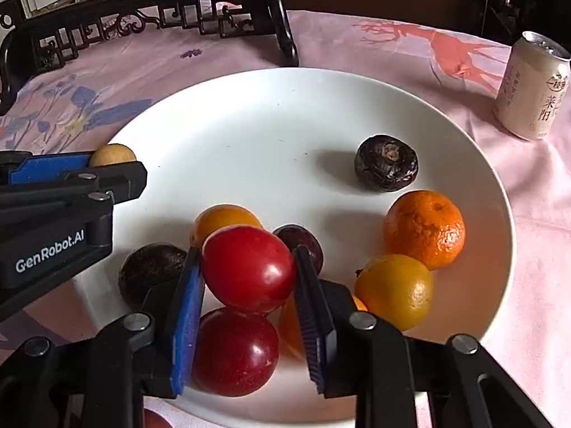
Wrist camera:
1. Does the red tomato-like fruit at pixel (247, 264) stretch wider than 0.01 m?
yep
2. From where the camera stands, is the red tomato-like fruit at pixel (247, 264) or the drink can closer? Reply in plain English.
Pretty sure it's the red tomato-like fruit.
